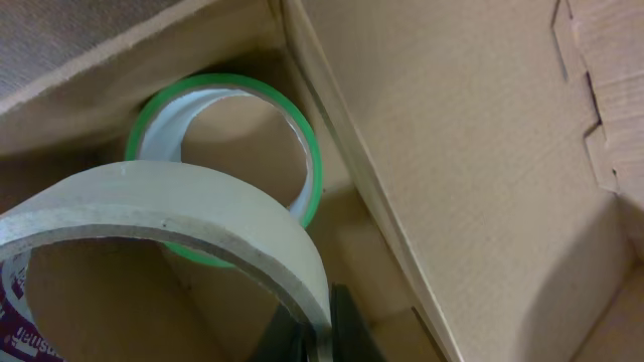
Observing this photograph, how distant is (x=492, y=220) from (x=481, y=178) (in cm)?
1.8

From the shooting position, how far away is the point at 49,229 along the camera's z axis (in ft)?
0.198

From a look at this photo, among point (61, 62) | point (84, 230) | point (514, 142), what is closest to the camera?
point (84, 230)

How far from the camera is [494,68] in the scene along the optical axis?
0.426 ft

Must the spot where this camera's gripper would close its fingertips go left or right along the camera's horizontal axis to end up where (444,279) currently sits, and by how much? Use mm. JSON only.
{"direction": "right", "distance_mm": 46}

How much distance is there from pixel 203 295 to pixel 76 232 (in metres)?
0.167

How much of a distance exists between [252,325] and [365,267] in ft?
0.281

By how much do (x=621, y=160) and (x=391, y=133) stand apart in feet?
0.449

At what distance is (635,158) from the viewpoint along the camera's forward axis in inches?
6.20

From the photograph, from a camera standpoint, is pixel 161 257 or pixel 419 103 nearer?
pixel 419 103

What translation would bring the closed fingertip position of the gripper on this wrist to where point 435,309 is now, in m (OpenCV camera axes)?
(0.043, 0.013, 0.025)

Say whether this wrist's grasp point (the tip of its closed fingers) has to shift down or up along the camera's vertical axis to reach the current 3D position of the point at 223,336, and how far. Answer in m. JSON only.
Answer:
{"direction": "down", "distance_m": 0.071}

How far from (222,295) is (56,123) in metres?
0.135

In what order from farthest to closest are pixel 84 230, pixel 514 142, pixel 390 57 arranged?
pixel 514 142 > pixel 390 57 > pixel 84 230

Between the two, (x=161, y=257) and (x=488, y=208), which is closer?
(x=488, y=208)

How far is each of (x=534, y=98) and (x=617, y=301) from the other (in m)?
0.113

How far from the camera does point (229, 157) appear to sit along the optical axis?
0.647 feet

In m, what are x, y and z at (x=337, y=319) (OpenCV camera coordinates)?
(0.004, 0.030, 0.070)

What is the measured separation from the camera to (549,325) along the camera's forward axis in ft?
0.469

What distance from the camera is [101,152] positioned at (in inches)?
7.42

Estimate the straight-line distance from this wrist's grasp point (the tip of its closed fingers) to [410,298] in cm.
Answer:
14.7

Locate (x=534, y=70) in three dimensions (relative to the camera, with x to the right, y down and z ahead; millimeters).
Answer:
(94, -48, 141)

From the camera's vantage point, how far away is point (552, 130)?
5.79 inches

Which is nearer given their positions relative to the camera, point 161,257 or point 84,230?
point 84,230

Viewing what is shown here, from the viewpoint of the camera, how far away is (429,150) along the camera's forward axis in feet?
0.381

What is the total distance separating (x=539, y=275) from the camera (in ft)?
0.463

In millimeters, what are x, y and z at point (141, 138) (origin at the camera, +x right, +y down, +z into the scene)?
(-81, -19, 149)
